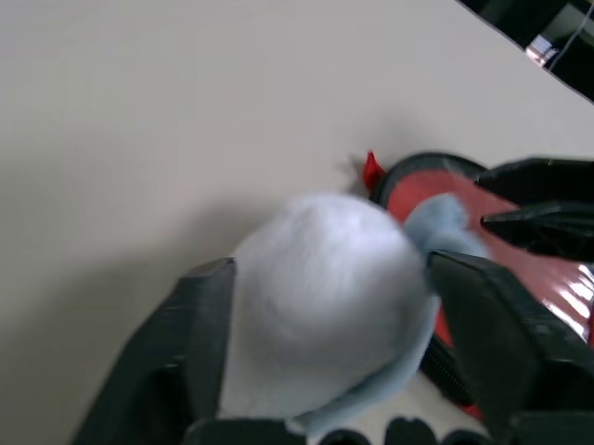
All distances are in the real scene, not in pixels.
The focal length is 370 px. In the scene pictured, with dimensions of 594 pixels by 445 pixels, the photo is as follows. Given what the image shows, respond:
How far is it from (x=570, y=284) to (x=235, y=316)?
25.7 cm

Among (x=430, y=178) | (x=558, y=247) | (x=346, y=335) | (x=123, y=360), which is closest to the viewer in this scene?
(x=123, y=360)

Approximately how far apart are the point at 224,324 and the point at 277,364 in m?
0.02

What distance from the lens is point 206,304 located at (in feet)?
0.24

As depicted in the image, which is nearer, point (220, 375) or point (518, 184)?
point (220, 375)

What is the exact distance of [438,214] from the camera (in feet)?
0.39

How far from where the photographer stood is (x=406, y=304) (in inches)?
3.99

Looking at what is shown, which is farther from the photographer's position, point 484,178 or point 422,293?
point 484,178

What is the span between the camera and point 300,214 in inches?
4.25

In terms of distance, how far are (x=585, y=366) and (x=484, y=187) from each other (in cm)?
15.4

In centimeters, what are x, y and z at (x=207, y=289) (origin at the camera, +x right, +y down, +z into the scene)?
(-1.9, 1.4, 7.7)

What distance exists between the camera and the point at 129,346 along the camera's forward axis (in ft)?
0.21

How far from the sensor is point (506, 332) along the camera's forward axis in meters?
0.07

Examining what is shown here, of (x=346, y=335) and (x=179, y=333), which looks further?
(x=346, y=335)

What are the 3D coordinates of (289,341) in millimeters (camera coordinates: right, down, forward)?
(-2, 31, 96)

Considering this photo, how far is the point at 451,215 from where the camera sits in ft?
0.40

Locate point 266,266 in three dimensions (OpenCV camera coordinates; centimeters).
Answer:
(-0.8, 1.2, 10.2)

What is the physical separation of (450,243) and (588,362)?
52mm

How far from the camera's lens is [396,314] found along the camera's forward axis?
10.0cm

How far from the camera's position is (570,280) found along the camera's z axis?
25.4 cm

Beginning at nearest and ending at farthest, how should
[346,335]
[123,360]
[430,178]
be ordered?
[123,360] → [346,335] → [430,178]

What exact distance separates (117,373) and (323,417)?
64mm

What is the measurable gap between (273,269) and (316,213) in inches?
0.81
